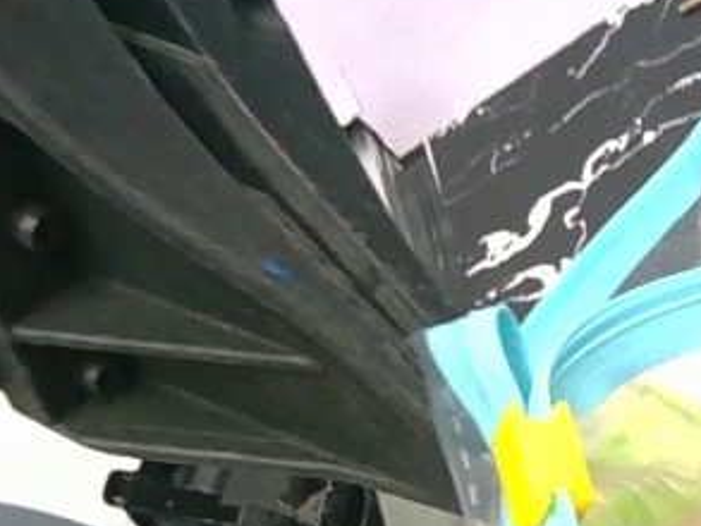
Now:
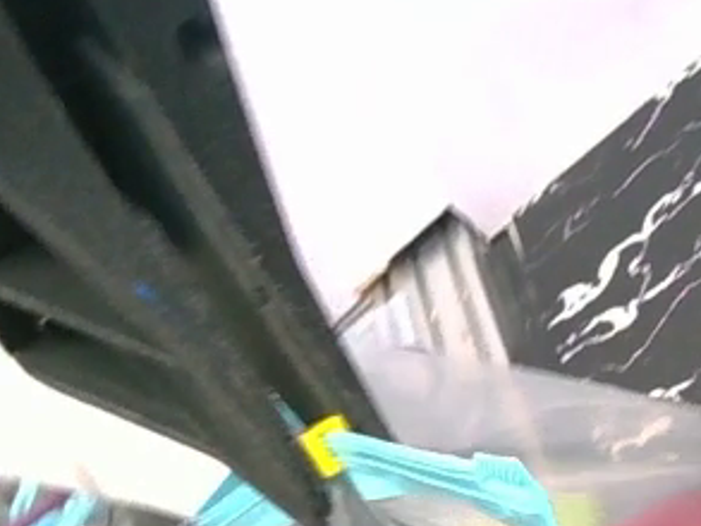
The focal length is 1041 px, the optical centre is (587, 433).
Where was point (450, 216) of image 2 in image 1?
[359, 125]
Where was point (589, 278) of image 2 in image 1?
[517, 225]
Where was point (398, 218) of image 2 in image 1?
hidden
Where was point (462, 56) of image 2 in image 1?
out of view
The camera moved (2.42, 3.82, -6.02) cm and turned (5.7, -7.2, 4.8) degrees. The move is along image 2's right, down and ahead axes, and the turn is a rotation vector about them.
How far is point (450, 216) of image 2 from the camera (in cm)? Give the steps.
In image 1: (359, 125)
Lens distortion: small
Corrected for the turn = (359, 125) rotated by (-5.7, 7.2, -4.8) degrees = (477, 254)
Disparity in y = 254 − 216 = 38 px
Pixels from centre = 254 − 433 = -179 px
Depth = (focal length × move down − pixels from centre × move ahead) / disparity = (1041 × 3.82 − (-179) × (-6.02)) / 38 = (3976.62 − 1077.58) / 38 = 2899.04 / 38 = 76.3 cm
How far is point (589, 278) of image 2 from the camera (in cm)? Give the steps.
In image 1: (517, 225)
Lens distortion: small
Corrected for the turn = (517, 225) rotated by (-5.7, 7.2, -4.8) degrees = (635, 332)
Disparity in y = 332 − 278 = 54 px
Pixels from centre = 332 − 433 = -101 px
Depth = (focal length × move down − pixels from centre × move ahead) / disparity = (1041 × 3.82 − (-101) × (-6.02)) / 54 = (3976.62 − 608.02) / 54 = 3368.6 / 54 = 62.4 cm
